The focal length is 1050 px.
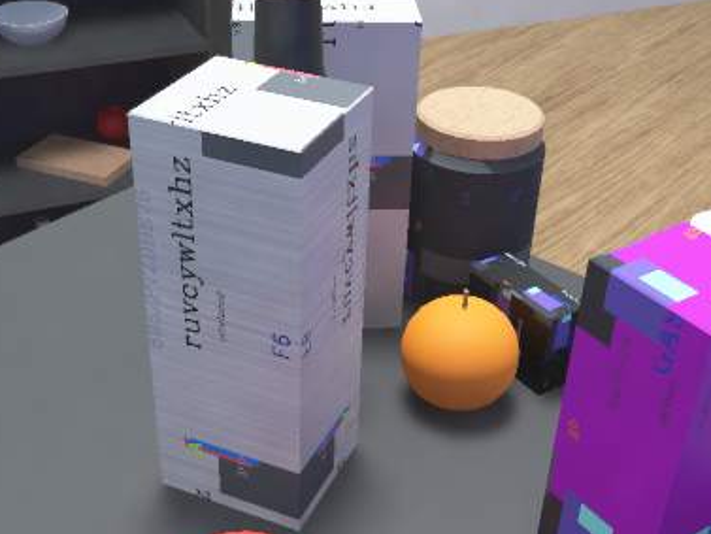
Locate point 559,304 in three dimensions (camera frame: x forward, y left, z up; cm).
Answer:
(54.9, -10.7, -2.0)

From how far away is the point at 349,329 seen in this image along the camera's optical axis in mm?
471

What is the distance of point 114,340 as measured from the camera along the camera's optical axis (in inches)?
23.38

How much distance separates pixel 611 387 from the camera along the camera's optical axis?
314 millimetres

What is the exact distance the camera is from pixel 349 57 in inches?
20.61

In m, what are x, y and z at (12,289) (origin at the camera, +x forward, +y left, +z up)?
(0.634, 0.208, -0.014)

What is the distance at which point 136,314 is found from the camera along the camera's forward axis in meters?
0.617

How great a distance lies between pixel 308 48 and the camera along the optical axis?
45.9 cm

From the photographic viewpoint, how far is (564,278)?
0.667 m

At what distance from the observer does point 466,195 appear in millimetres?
574

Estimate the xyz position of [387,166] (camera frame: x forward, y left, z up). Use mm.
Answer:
(557, -17, 53)

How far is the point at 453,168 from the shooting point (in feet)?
1.867
